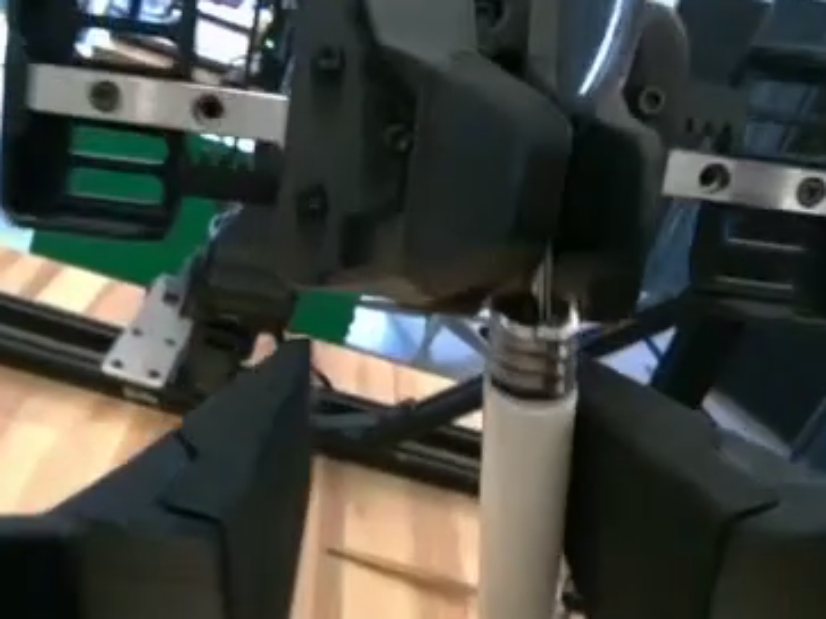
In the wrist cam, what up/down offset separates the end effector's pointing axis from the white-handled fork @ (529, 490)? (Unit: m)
down 0.003

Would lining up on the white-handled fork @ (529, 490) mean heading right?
Yes

